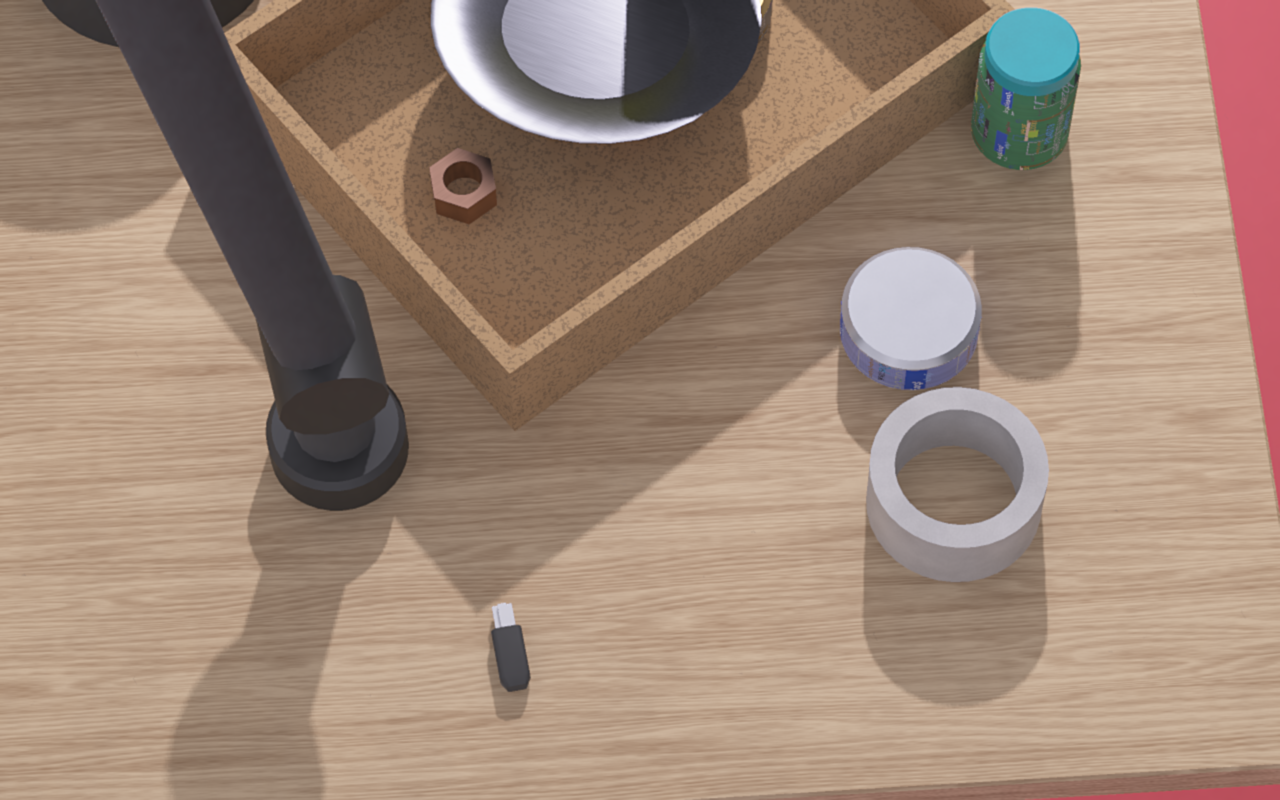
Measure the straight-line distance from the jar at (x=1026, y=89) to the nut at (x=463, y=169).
Around 1.2 feet
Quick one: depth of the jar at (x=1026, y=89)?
Around 7.1 feet
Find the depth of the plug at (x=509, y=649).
Around 6.8 feet
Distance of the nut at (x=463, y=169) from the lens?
Around 7.3 feet
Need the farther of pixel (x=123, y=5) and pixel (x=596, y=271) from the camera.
Pixel (x=596, y=271)
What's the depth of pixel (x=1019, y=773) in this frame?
Around 6.7 feet
